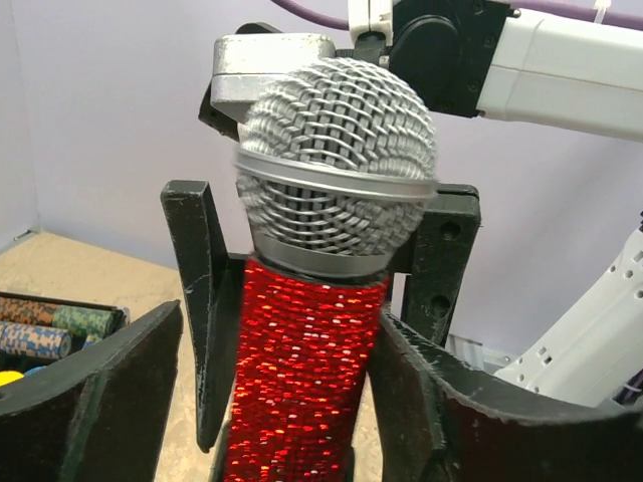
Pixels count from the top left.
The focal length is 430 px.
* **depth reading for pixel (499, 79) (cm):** 23.8
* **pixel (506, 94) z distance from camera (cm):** 24.3
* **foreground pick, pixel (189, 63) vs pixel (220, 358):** pixel (220, 358)
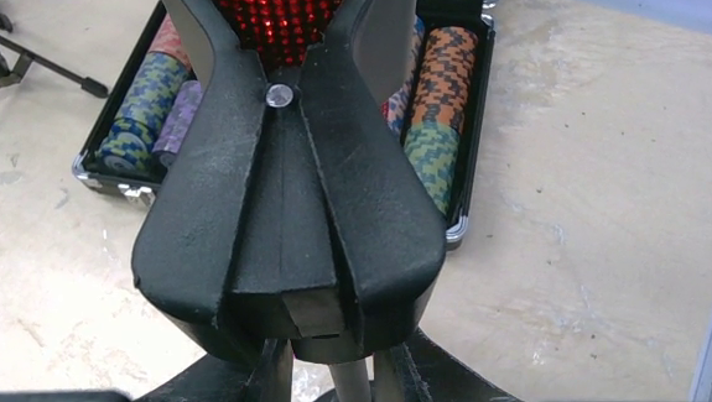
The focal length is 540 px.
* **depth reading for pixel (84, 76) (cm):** 50.4
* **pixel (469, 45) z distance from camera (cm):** 43.0
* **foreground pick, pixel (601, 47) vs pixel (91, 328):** pixel (91, 328)
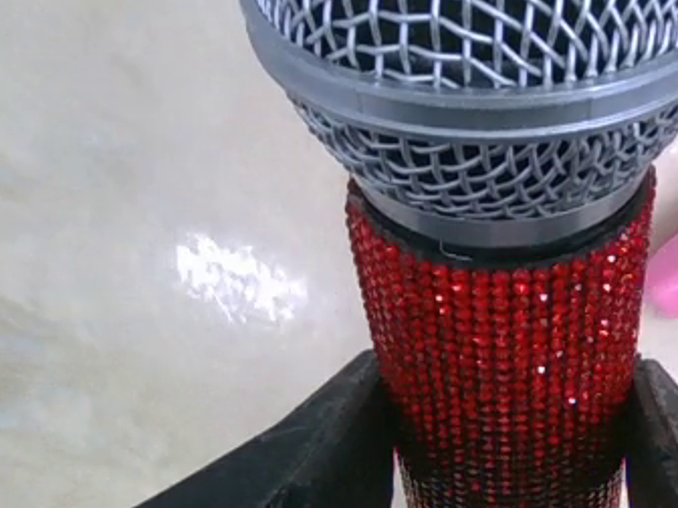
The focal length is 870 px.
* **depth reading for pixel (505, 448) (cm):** 10.8
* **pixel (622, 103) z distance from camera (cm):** 7.0
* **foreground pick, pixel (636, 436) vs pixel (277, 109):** pixel (636, 436)
